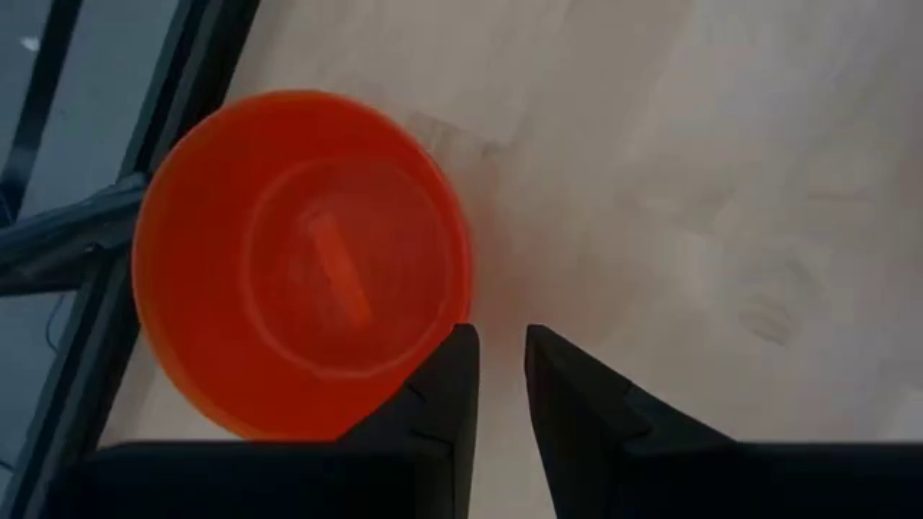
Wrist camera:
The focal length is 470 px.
Robot self-check: advance 40 mm in gripper direction; still short of the small red bowl at column 303, row 260? Yes or no?
yes
How far should you strafe to line up with the small red bowl at column 303, row 260?
left: 80 mm
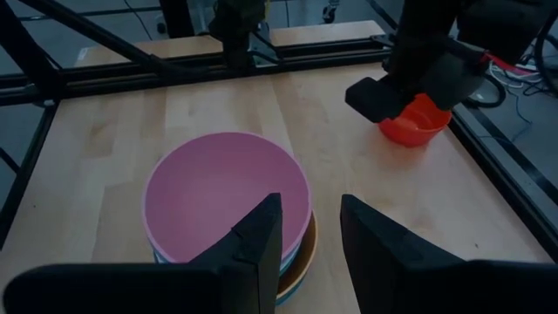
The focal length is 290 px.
Robot self-check: advance 300 mm in gripper direction; still short of the pink bowl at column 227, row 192? Yes or no?
no
How far should you strafe to line up with the pink bowl?
left: 71 mm
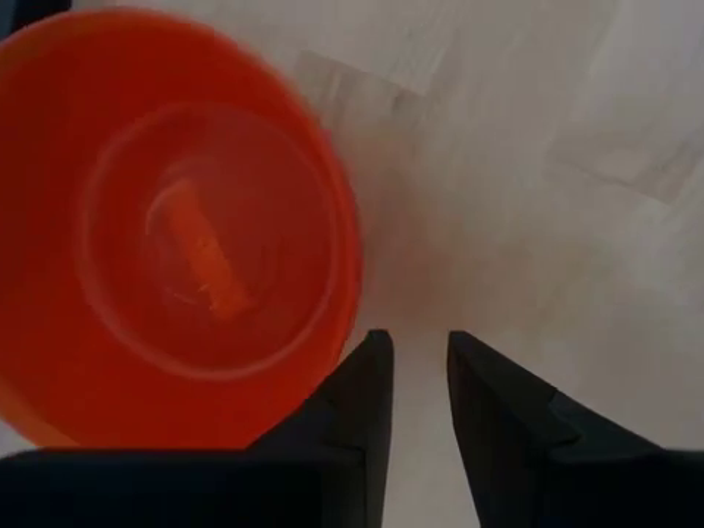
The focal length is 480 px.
Robot self-check: advance 82 mm in gripper direction; still short of the small red bowl at column 129, row 220? Yes or no?
no
How far should you strafe to line up with the small red bowl at column 129, row 220?
left: 98 mm
